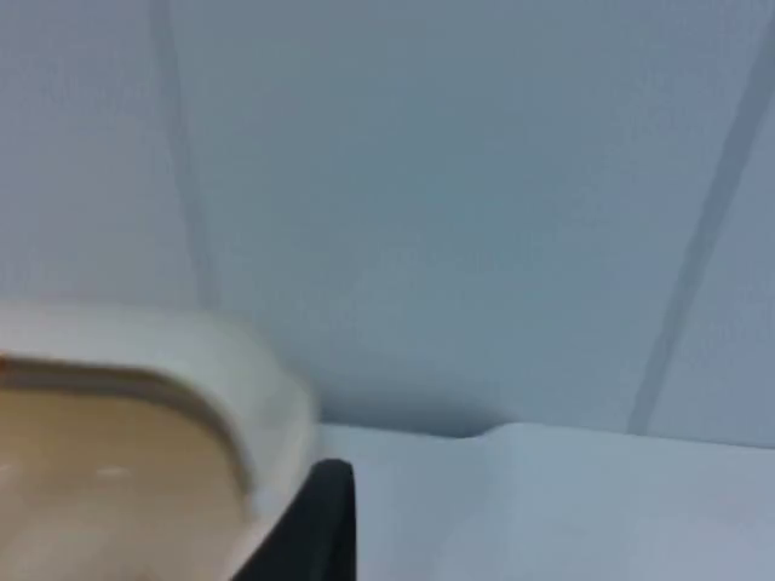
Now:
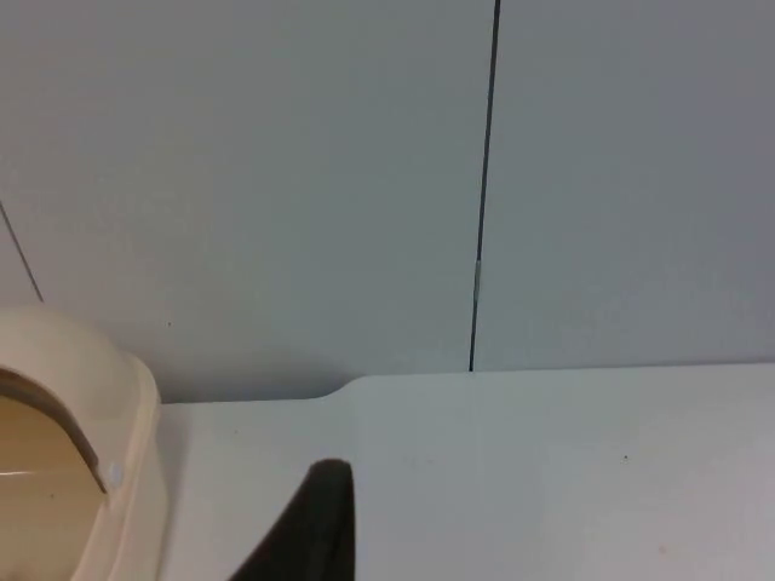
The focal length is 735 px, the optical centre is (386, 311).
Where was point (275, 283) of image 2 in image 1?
[443, 313]
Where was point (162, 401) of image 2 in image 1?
[306, 414]
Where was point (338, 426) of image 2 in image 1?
[487, 473]
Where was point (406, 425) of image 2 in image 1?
[562, 484]
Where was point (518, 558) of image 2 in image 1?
out of view
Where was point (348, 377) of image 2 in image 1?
[501, 419]
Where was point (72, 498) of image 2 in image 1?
[212, 505]
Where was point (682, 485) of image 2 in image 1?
out of view
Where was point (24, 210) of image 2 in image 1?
[208, 209]
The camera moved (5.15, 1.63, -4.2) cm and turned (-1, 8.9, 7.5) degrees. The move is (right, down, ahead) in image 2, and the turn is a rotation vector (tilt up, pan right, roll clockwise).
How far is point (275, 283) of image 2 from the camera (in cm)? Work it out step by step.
In image 1: (443, 313)
Lens distortion: small
With the camera's turn undone = (443, 313) rotated by (1, -8.9, -7.5) degrees = (328, 300)
Shift in x = 328 − 275 = 53 px
Pixels from centre = 328 − 386 = -58 px
Depth = (focal length × move right − pixels from centre × move ahead) ÷ shift = (735 × 5.15 − (-58) × (-4.2)) ÷ 53 = (3785.25 − 243.6) ÷ 53 = 3541.65 ÷ 53 = 66.8 cm
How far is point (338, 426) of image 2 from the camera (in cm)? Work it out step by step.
In image 1: (487, 473)
Lens distortion: small
With the camera's turn undone = (487, 473) rotated by (1, -8.9, -7.5) degrees = (391, 451)
Shift in x = 391 − 338 = 53 px
Pixels from centre = 391 − 386 = 5 px
Depth = (focal length × move right − pixels from centre × move ahead) ÷ shift = (735 × 5.15 − 5 × (-4.2)) ÷ 53 = (3785.25 − (-21)) ÷ 53 = 3806.25 ÷ 53 = 71.8 cm
